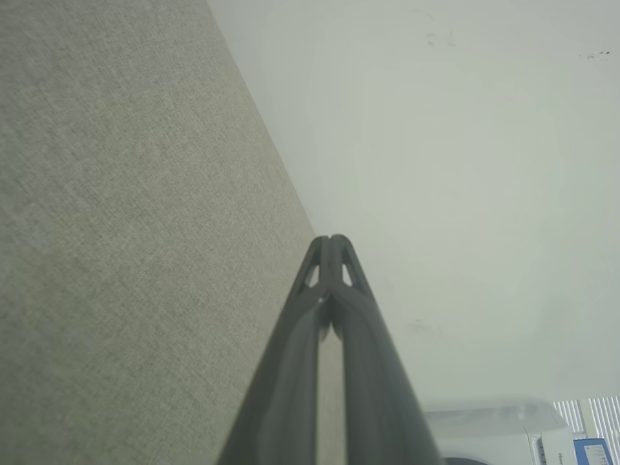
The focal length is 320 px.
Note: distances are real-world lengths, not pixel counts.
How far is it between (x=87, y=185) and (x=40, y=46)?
0.07 meters

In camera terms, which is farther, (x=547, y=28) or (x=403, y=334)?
(x=403, y=334)

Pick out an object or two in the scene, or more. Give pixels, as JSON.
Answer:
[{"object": "white appliance", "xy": [492, 426]}]

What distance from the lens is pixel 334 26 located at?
48.5cm

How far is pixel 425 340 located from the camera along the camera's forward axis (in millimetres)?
907

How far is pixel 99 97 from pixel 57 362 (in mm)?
137

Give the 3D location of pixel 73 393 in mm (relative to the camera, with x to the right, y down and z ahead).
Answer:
(-102, 70, 145)

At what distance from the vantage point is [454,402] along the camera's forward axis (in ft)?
3.53

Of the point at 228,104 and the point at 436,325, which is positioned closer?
the point at 228,104

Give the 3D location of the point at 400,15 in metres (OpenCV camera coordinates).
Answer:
(0.137, -0.335, 0.462)

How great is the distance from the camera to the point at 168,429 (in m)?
0.18

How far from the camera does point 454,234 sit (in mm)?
680

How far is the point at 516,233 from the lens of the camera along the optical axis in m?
0.65

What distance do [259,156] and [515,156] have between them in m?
0.49

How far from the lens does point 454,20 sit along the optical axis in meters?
0.45

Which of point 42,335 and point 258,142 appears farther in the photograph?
point 258,142

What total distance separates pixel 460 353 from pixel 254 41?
3.132ft

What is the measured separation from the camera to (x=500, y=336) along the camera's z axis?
0.85 m
